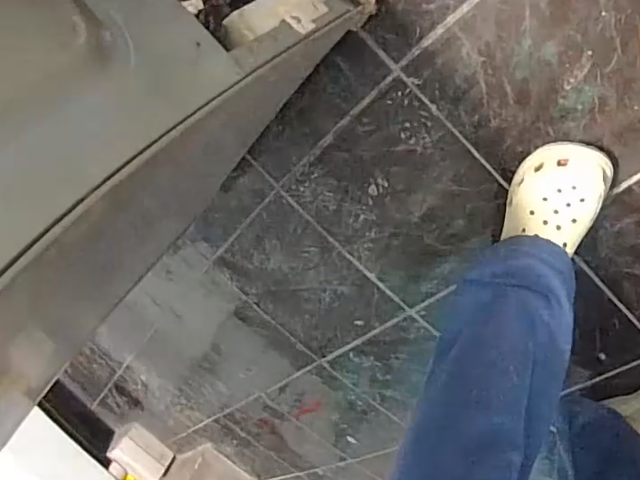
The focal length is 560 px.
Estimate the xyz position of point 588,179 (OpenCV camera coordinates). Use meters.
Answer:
(0.312, -0.070, 0.596)

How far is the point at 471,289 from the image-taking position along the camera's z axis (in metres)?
0.62

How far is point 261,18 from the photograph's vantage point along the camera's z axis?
502mm

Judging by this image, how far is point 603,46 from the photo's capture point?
543 mm

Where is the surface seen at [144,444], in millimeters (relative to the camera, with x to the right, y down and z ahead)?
(-710, 753, 1951)

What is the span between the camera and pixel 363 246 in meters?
0.89

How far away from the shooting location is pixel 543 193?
0.63m

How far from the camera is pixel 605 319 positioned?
2.634 ft

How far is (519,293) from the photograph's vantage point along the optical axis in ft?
2.03

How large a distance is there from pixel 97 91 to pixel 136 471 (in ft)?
6.55

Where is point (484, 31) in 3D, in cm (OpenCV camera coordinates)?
(18.5, -24.6, 60.4)

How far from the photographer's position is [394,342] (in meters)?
1.01

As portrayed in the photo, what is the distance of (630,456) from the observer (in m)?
0.64
